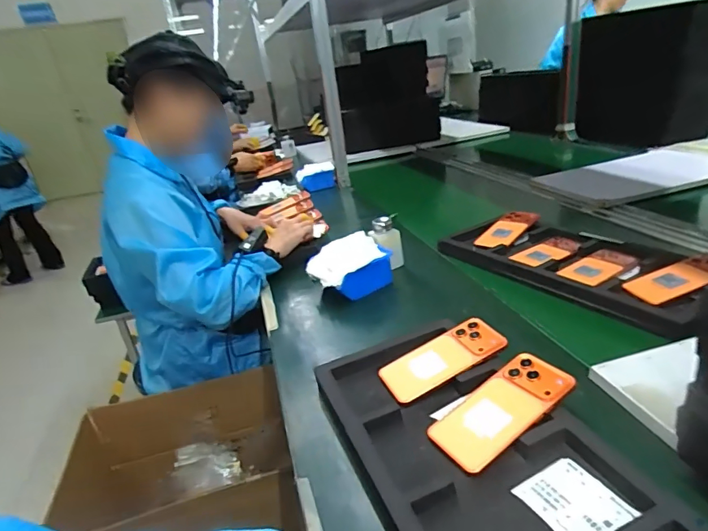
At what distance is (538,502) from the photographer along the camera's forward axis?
0.418 meters

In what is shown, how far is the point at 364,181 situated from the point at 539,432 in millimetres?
1534

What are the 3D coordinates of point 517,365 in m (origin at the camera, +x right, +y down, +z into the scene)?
(0.196, 0.120, 0.542)

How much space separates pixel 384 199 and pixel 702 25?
113.8cm

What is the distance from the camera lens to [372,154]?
201.4 cm

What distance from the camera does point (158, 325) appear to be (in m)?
1.034

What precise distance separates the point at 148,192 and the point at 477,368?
68.9cm

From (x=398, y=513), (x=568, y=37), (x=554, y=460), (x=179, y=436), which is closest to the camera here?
(x=398, y=513)

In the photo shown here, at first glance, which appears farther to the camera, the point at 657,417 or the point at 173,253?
the point at 173,253

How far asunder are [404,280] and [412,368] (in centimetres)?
30.5

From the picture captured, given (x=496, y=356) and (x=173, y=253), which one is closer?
(x=496, y=356)

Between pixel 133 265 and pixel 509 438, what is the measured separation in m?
0.820

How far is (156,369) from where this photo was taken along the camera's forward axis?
3.537ft

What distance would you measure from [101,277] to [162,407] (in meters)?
0.576

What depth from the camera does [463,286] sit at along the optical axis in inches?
31.88

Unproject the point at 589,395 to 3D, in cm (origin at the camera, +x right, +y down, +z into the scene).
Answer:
(28.3, 15.6, 54.2)

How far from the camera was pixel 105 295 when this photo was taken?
143.0cm

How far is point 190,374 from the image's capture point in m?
1.084

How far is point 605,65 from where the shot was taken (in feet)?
5.512

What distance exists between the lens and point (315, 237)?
3.498 ft

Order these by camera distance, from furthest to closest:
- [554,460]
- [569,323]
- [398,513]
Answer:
[569,323], [554,460], [398,513]

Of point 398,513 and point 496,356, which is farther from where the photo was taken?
point 496,356

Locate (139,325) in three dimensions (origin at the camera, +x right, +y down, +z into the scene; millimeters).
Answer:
(-501, 141, 1055)
